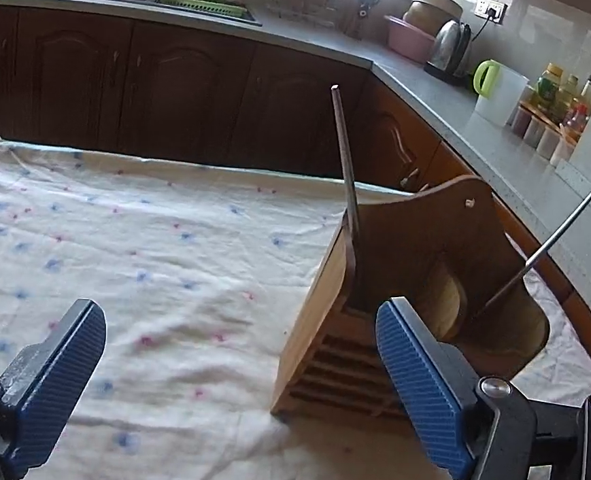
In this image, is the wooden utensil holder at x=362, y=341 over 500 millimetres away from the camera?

No.

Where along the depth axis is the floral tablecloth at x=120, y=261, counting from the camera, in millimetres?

341 millimetres.

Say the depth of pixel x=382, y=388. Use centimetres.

25.6 centimetres.

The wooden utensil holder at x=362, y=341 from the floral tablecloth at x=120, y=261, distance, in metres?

0.222 metres.

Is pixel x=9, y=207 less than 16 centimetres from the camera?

No.

